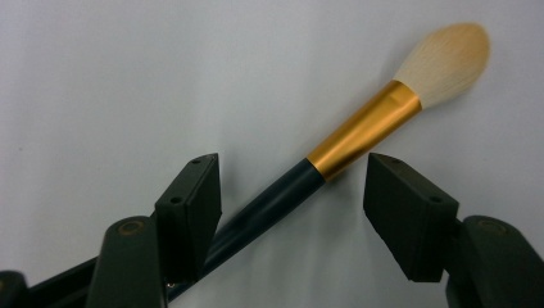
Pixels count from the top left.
Operator: So is pixel (72, 171) further from the camera than 6 cm, would you say? Return a boolean.
Robot: True
Operator: So how far away from us is pixel (218, 100) in this picture in cm?
Robot: 11.9 cm.
Operator: How far is pixel (232, 166) from me, looking through this camera in cm?
Robot: 11.9 cm.
Operator: Camera distance of pixel (141, 148) in cm?
Robot: 12.0 cm.
Operator: How far away does pixel (376, 114) sit from the point where this was shot in cm?
Robot: 10.6 cm.
